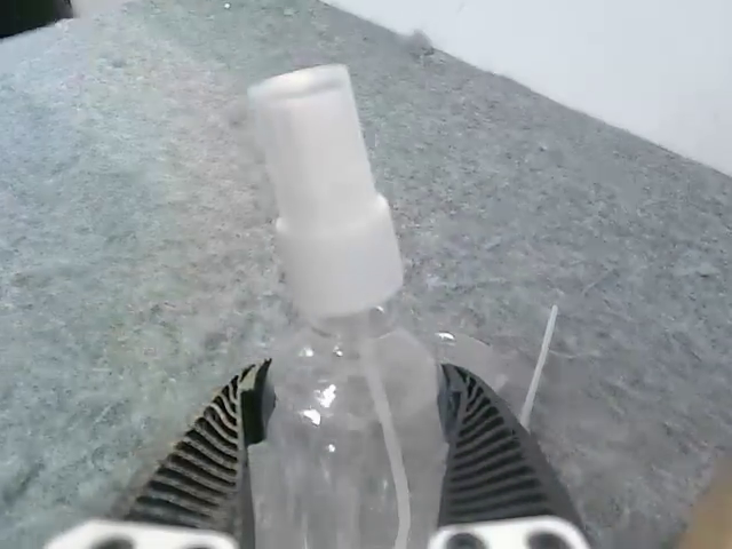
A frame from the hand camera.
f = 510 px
How do the spot at (660,112) and the spot at (307,189) compare, which is closer to the camera?
a. the spot at (307,189)
b. the spot at (660,112)
a
how far between the spot at (646,201) and the spot at (645,293)
a. 39 mm
b. 93 mm
c. 26 mm
d. 61 mm
b
Range to the spot at (89,416)?
a. 476 mm
b. 242 mm
c. 123 mm
d. 63 mm
b
Let me know the depth of the spot at (587,29).
a. 961 mm
b. 419 mm
c. 1456 mm
d. 634 mm
b
